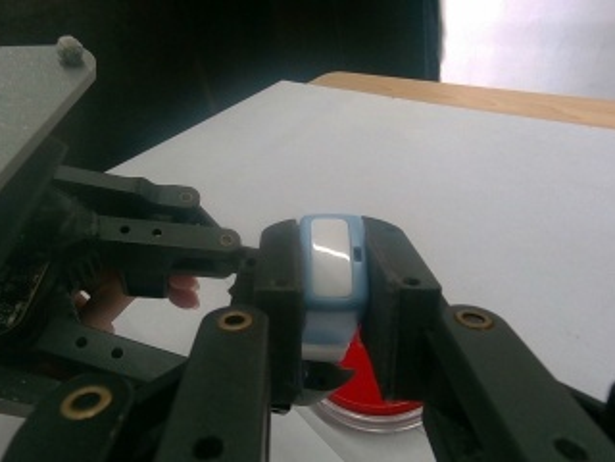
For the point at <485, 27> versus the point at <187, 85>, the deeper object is the point at <485, 27>.
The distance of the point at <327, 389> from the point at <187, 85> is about 128.1 cm.
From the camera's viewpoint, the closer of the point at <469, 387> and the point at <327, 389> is the point at <469, 387>.
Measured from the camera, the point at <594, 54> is 137.6 cm away.
